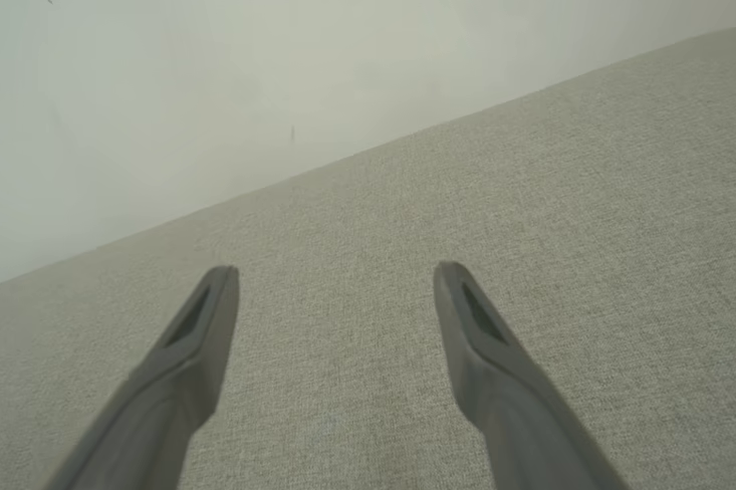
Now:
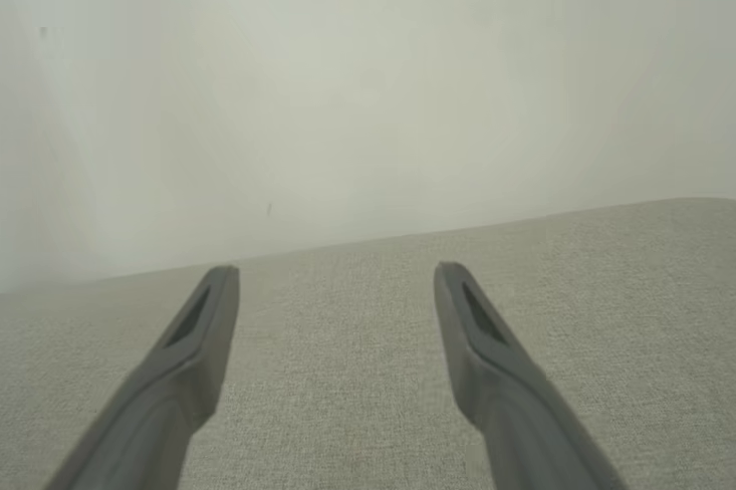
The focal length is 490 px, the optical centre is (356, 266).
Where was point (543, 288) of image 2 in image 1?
[571, 137]
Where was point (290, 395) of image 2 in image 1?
[344, 271]
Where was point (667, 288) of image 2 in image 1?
[697, 112]
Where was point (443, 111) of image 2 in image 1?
out of view
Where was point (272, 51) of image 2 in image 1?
out of view
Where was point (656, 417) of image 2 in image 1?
[689, 221]
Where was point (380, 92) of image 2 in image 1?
out of view
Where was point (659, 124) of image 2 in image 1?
out of view
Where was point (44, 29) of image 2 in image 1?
out of view
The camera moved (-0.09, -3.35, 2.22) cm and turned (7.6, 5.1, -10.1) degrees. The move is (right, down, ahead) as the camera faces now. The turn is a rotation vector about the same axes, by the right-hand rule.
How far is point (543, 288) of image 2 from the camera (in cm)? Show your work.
Match in image 1: (571, 137)
Lens distortion: small
Without the rotation = (571, 137) rotated by (-7.6, -5.1, 10.1) degrees = (530, 241)
Disparity in y = 241 − 288 = -47 px
Pixels from centre = 241 − 266 = -25 px
Depth = (focal length × move down − pixels from centre × move ahead) / disparity = (490 × (-3.35) − (-25) × 2.22) / (-47) = (-1641.5 − (-55.5)) / (-47) = -1586 / (-47) = 33.7 cm
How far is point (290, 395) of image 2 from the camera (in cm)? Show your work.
Match in image 1: (344, 271)
Lens distortion: small
Without the rotation = (344, 271) rotated by (-7.6, -5.1, 10.1) degrees = (293, 330)
Disparity in y = 330 − 395 = -65 px
Pixels from centre = 330 − 266 = 64 px
Depth = (focal length × move down − pixels from centre × move ahead) / disparity = (490 × (-3.35) − 64 × 2.22) / (-65) = (-1641.5 − 142.08) / (-65) = -1783.58 / (-65) = 27.4 cm
